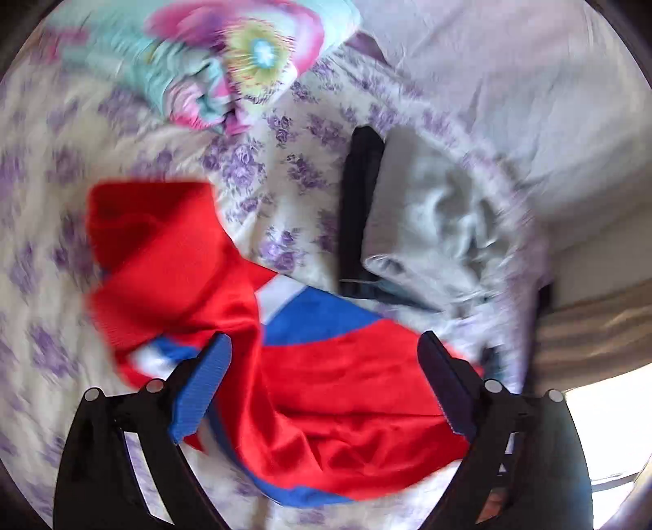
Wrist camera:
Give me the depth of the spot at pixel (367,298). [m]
I'd estimate 0.297 m.
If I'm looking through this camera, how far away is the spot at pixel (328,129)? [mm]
About 332 mm.
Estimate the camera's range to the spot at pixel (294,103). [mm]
Close to 303 mm.
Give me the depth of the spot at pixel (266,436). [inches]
Depth: 7.0 in.
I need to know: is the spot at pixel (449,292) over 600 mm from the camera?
No.
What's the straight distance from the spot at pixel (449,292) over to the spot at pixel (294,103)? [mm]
Somewhere around 335 mm.
